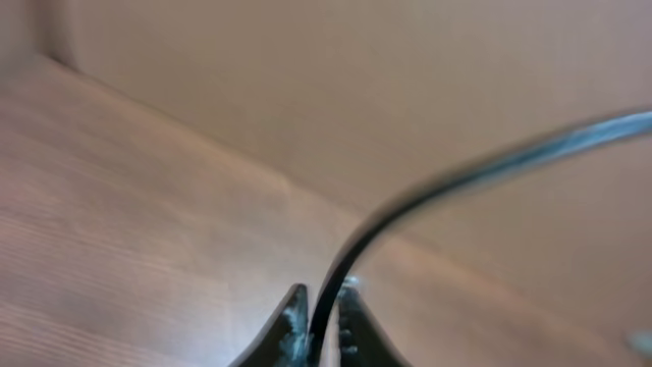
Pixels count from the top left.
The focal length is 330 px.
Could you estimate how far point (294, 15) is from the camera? Looking through the camera, point (294, 15) is about 445 mm away.
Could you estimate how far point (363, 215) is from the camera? Looking through the camera, point (363, 215) is about 747 mm away.
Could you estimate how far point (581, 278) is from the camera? Looking through the camera, point (581, 278) is about 761 mm away.
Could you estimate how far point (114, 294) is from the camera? Looking through the camera, point (114, 294) is about 470 mm away.
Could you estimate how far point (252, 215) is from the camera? Looking through the camera, point (252, 215) is about 625 mm away.
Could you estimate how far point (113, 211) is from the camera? Looking through the camera, point (113, 211) is about 522 mm away.
